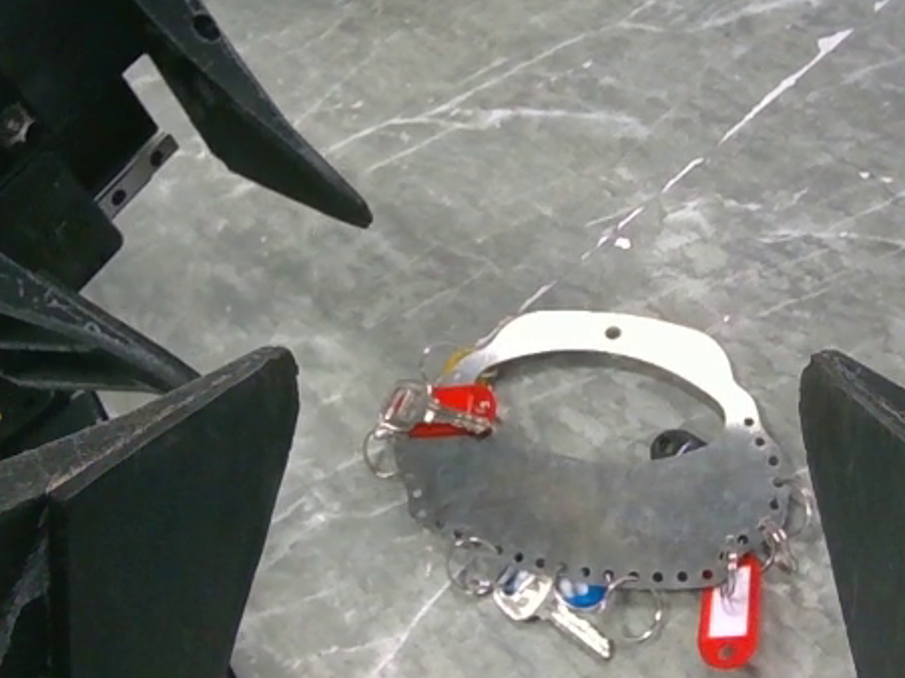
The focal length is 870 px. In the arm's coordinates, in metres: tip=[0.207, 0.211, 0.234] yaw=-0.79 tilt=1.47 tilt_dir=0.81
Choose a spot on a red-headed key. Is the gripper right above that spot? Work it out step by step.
Red-headed key: pixel (727, 634)
Where the gripper would land: (706, 624)
Error right in the image ~ 0.007 m
Error up in the image ~ -0.004 m
Image right, in the arm's axes = (cos(yaw), sin(yaw)) = (cos(-0.79), sin(-0.79)) = (0.704, -0.710)
Image up, in the arm's axes = (-sin(yaw), cos(yaw)) = (0.710, 0.704)
Move = error right * image right + error up * image up = 0.007 * (0.704, -0.710) + (-0.004) * (0.710, 0.704) = (0.002, -0.008) m
Target = tip + move = (0.207, 0.211) + (0.002, -0.008) = (0.209, 0.203) m
Length of the move = sqrt(0.002**2 + (-0.008)**2) = 0.008 m
Lined up (within 0.02 m)? 0.008 < 0.02, so yes
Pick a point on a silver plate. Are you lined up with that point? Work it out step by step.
Silver plate: pixel (586, 518)
Where the gripper would land: (706, 624)
Error right in the image ~ -0.048 m
Error up in the image ~ 0.046 m
Image right, in the arm's axes = (cos(yaw), sin(yaw)) = (cos(-0.79), sin(-0.79)) = (0.704, -0.710)
Image up, in the arm's axes = (-sin(yaw), cos(yaw)) = (0.710, 0.704)
Move = error right * image right + error up * image up = -0.048 * (0.704, -0.710) + 0.046 * (0.710, 0.704) = (-0.001, 0.066) m
Target = tip + move = (0.207, 0.211) + (-0.001, 0.066) = (0.206, 0.277) m
Length of the move = sqrt((-0.001)**2 + 0.066**2) = 0.066 m
Lined up (within 0.02 m)? 0.066 >= 0.02, so no
